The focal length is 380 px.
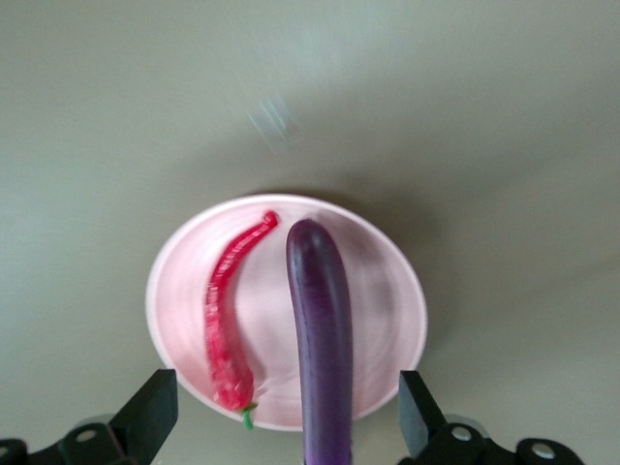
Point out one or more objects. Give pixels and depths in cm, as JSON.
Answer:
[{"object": "pink plate", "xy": [387, 309], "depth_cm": 27.1}, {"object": "purple eggplant", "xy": [322, 329], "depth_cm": 24.4}, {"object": "red chili", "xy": [225, 309], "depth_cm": 27.4}]

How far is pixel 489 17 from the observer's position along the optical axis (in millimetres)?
209

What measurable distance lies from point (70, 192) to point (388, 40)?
0.24m

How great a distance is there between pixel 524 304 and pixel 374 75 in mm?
196

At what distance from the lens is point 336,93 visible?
230 mm

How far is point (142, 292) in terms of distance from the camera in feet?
0.97

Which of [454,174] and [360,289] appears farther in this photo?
[360,289]

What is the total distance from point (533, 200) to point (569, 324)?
0.11 m

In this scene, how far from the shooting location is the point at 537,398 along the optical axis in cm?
30.7

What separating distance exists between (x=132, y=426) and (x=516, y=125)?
9.80 inches

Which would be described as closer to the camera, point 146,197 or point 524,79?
point 524,79

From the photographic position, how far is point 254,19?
218mm

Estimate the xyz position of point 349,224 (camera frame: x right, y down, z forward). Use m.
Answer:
(0.023, -0.008, 0.243)

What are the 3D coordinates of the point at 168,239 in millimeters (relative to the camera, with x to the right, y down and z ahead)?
(-107, 2, 276)

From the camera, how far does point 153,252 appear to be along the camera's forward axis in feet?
0.92

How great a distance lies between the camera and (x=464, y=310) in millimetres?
281

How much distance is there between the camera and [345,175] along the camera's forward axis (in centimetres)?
24.9
